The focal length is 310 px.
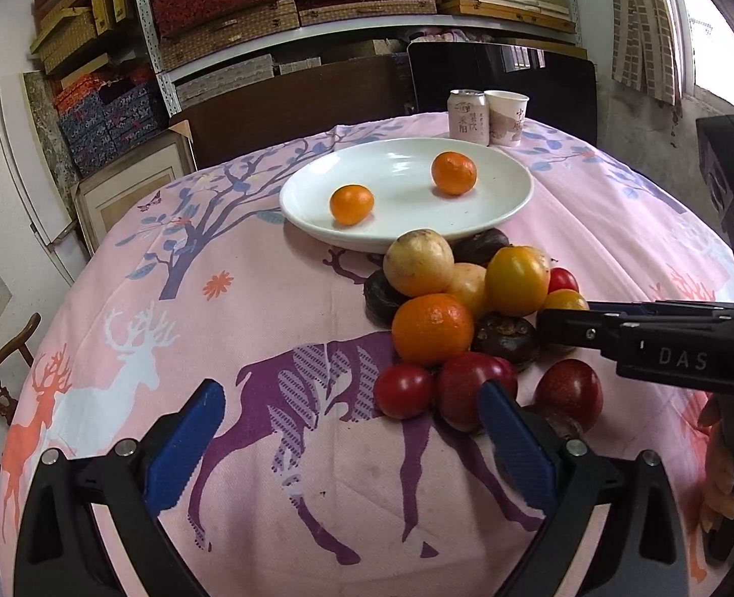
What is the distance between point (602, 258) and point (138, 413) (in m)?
0.39

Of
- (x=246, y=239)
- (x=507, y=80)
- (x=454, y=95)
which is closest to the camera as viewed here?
(x=246, y=239)

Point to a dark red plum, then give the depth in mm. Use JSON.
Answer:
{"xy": [470, 388], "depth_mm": 127}

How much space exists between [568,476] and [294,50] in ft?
4.60

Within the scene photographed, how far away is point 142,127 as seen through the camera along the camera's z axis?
0.90m

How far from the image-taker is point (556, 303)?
155mm

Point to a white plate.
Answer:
[406,226]

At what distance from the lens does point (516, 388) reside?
13.0 cm

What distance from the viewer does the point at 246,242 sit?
0.976 feet

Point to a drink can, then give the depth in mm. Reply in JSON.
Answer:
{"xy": [468, 116], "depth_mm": 383}

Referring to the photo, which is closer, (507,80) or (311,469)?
(311,469)

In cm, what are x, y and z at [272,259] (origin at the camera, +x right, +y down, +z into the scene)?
(-8.5, -3.5, 27.0)

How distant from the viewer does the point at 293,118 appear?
995mm

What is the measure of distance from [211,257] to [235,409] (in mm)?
185

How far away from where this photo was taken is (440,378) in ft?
0.46

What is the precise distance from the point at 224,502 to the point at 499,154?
405 mm

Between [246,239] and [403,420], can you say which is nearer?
[403,420]

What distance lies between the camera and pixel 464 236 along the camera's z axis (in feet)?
0.66

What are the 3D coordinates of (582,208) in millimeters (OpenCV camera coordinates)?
(234, -95, 267)

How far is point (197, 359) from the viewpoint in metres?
0.20
